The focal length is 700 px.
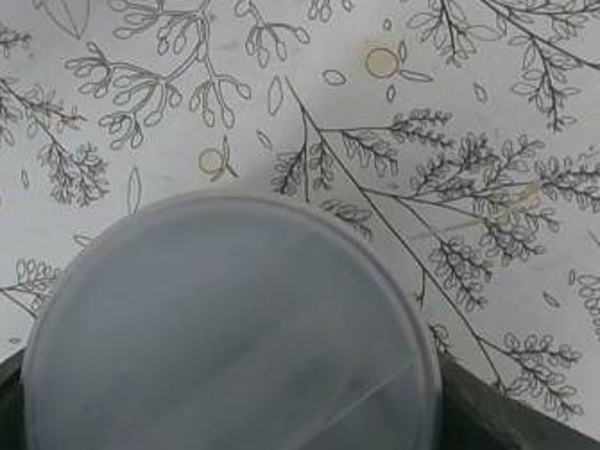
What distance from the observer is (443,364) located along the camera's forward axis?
0.12 m

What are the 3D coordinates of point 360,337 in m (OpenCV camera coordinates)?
(0.009, 0.018, 0.111)

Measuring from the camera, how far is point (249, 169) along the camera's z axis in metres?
0.19

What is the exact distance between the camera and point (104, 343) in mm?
111

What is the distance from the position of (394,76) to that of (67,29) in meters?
0.10

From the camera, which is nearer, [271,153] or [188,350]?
[188,350]

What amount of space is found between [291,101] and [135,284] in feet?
0.32

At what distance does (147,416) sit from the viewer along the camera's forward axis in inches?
4.24

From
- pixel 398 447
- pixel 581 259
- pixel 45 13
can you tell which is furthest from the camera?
pixel 45 13

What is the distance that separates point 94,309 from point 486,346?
0.348ft

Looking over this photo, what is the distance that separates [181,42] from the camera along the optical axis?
204mm

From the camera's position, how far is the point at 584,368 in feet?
0.58

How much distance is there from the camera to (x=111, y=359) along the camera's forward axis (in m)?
0.11

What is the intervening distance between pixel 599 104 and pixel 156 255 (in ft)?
0.45

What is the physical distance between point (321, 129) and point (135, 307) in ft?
0.32

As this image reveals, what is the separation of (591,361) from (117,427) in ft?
0.40

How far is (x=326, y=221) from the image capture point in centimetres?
11.7

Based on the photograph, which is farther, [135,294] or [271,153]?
[271,153]

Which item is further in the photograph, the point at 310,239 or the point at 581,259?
the point at 581,259

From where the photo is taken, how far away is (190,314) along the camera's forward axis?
0.11 meters

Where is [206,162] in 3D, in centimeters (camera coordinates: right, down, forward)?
(-2.6, -1.7, 19.4)

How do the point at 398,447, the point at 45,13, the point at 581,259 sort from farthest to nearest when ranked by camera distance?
the point at 45,13
the point at 581,259
the point at 398,447

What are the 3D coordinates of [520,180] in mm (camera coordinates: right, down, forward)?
(57, -11, 191)
